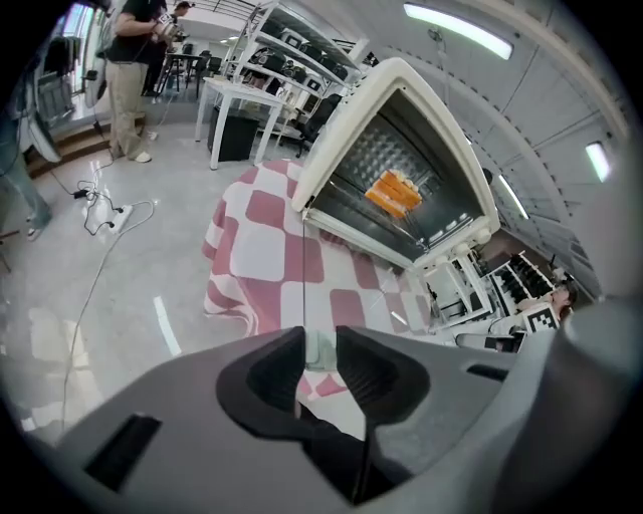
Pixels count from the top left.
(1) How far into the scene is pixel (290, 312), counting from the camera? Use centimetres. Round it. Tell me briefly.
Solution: Looking through the camera, pixel (290, 312) is about 18 centimetres away.
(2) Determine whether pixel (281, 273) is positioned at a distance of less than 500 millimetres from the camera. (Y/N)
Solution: Y
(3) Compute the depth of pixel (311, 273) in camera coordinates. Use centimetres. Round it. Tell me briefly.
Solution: Pixel (311, 273) appears at a camera distance of 22 centimetres.
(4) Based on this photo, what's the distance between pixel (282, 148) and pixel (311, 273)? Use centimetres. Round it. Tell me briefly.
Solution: The 3D distance between pixel (282, 148) and pixel (311, 273) comes to 263 centimetres.
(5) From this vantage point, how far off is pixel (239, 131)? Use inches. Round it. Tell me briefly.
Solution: Pixel (239, 131) sits 44 inches from the camera.
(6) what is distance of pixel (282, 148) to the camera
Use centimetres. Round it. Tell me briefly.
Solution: The depth of pixel (282, 148) is 210 centimetres.
